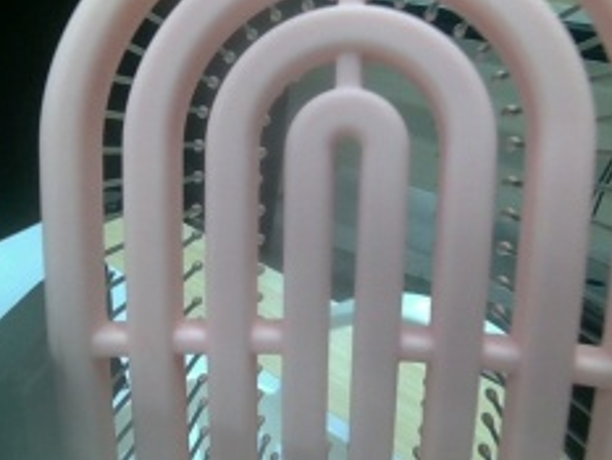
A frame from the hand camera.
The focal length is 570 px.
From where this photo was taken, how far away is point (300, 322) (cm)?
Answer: 6.7 centimeters
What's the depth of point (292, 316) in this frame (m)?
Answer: 0.067 meters
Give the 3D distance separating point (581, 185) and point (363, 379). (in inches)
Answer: 1.3 inches
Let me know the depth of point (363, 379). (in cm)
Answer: 6.8 centimeters
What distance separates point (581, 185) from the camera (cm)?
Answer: 6.6 centimeters
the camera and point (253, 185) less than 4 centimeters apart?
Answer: No
